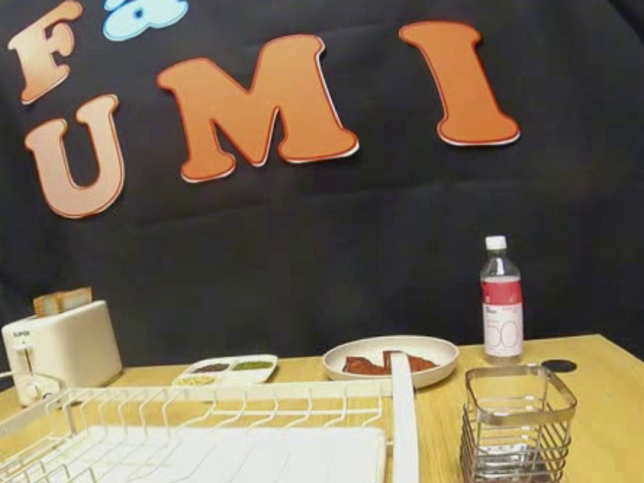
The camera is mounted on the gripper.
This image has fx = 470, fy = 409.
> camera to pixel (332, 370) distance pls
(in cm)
Maybe 61.7cm.
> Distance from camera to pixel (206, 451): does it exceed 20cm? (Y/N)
Y
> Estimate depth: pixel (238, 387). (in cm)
It's roughly 44.6cm from the lens.
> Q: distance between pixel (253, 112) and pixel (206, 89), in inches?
About 4.5in, straight-line.
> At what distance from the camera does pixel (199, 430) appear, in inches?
Roughly 18.0in from the viewpoint.
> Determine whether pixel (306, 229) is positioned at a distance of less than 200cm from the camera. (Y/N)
Y
